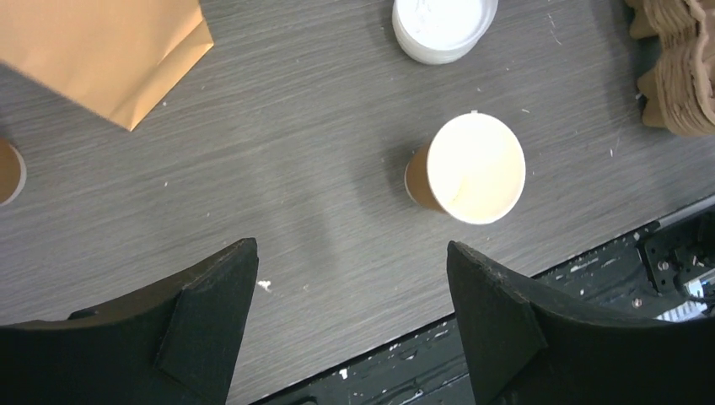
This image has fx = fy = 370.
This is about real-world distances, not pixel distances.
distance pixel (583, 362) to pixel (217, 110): 34.4 centimetres
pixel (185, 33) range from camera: 28.1 centimetres
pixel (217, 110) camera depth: 33.8 centimetres
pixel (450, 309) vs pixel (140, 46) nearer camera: pixel (140, 46)
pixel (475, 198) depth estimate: 33.7 centimetres
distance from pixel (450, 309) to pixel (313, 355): 14.8 centimetres
